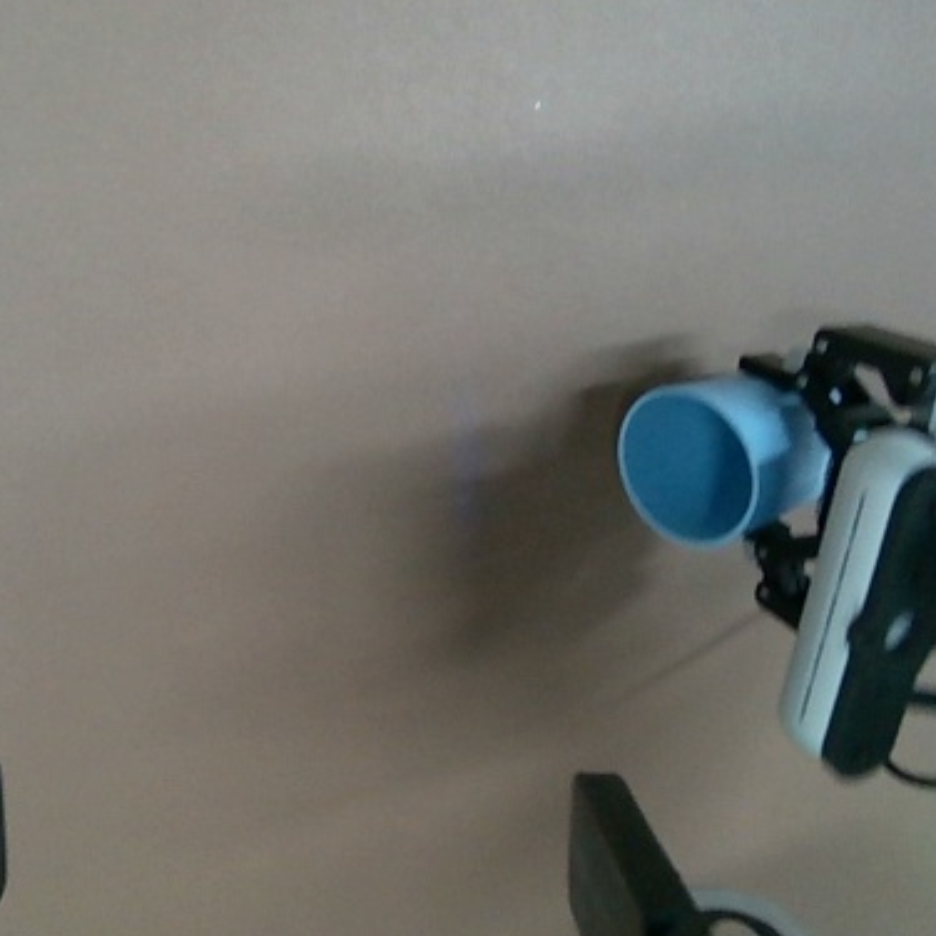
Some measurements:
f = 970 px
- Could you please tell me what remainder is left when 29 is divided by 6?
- The remainder is 5 when 29 is divided by 6.
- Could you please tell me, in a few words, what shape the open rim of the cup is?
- Round, like a circle
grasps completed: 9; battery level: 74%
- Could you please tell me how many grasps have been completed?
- So far, 9 grasps have been completed.
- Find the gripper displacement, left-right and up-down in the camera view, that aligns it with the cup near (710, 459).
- 15.9 centimetres to the right and 4.3 centimetres up
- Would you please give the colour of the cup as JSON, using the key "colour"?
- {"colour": "blue"}
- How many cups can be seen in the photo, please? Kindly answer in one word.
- One
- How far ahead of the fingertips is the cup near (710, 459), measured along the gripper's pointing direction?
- approx. 23.7 centimetres
